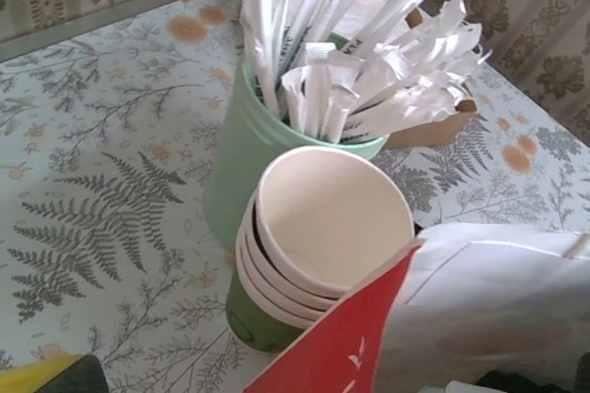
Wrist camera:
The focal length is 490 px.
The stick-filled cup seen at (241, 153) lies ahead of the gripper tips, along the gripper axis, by 9 in.
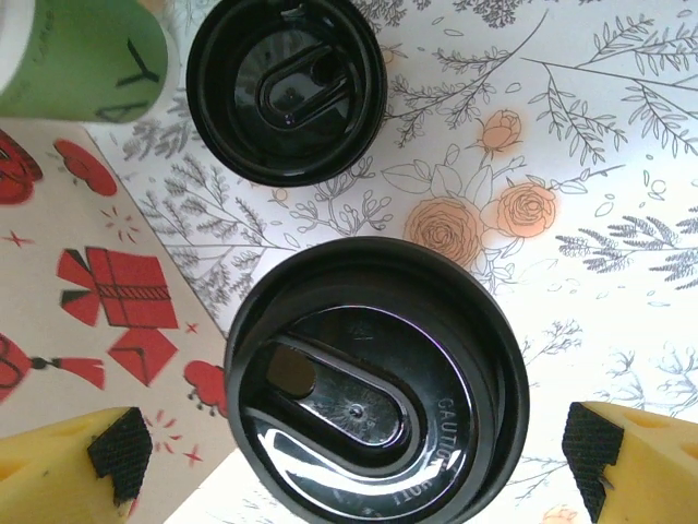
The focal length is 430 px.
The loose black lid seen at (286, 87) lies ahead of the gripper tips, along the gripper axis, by 6 in.
